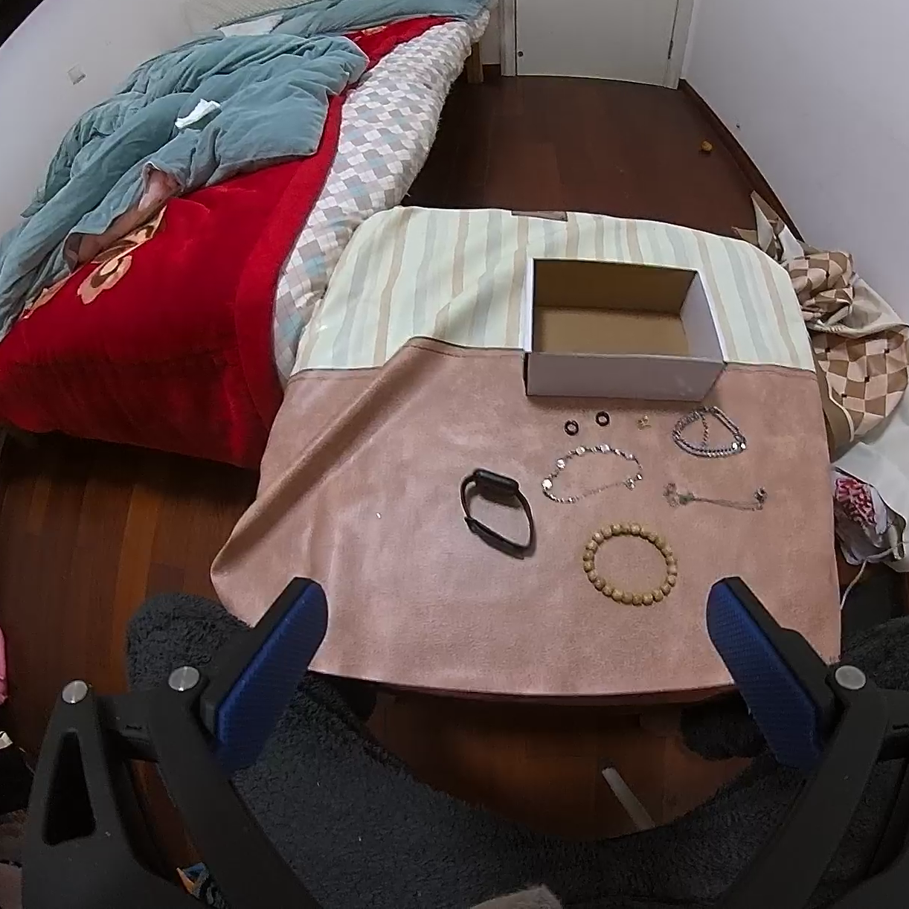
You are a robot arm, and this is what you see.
[request] With respect to the image's vertical axis, is the black wristband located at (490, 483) displaced down or up from the cardboard box located at (606, 329)?
[reply] down
[request] The red cover located at (168, 359) is where the black wristband has to end up. Which way does it move, left or right?
[reply] left
[request] Is the black wristband narrow enough to be grasped by fingers that can open only to 3 cm?
[reply] No.
[request] Is the cardboard box located at (606, 329) to the right of the red cover located at (168, 359) or to the left of it, in the image?
[reply] right
